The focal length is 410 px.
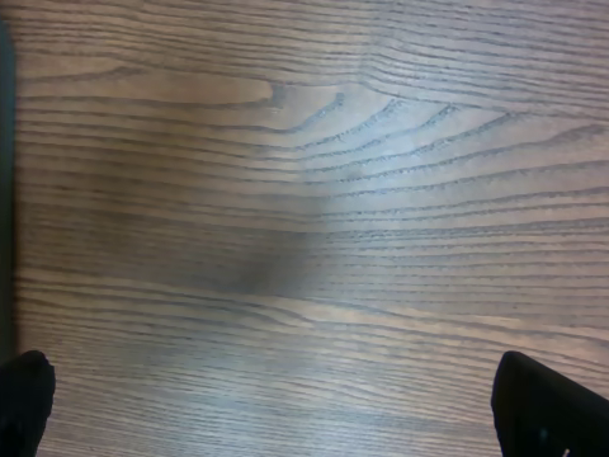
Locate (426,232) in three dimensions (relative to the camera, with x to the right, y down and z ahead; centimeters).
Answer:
(7.2, 0.3, 25.1)

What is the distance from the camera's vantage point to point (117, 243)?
0.236m

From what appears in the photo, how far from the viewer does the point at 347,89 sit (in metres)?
0.233

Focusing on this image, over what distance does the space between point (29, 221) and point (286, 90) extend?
0.169 metres

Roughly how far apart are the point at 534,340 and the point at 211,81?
0.824ft

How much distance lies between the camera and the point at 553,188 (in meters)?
0.253

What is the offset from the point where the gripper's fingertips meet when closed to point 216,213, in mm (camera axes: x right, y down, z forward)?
(-42, -43, 144)

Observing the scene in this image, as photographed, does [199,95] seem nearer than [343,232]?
Yes

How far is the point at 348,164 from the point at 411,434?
0.180 metres

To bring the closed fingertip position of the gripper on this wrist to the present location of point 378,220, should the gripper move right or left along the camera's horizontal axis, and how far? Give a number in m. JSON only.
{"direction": "right", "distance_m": 0.053}

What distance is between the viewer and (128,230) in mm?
235

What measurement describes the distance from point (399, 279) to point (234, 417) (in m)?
0.136

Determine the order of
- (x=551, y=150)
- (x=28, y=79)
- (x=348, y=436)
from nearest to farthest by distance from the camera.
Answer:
(x=28, y=79) < (x=551, y=150) < (x=348, y=436)

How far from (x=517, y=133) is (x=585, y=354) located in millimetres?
147

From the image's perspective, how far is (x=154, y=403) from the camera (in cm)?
25.5

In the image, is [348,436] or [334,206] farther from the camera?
[348,436]

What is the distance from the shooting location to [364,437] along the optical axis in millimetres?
272

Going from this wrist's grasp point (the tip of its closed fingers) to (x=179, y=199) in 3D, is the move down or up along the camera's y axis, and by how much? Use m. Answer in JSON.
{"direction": "up", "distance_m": 0.051}

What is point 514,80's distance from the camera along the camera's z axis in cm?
24.0

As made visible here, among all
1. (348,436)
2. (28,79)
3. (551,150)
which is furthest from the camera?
(348,436)

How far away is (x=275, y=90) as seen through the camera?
0.230m

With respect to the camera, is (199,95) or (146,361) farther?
(146,361)

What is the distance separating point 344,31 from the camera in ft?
0.746

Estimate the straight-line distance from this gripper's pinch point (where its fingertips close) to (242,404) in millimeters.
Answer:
186

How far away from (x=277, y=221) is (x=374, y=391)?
126 millimetres

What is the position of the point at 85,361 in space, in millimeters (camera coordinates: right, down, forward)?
(-138, 84, 246)

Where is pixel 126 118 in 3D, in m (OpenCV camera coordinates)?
(-0.101, -0.062, 0.225)
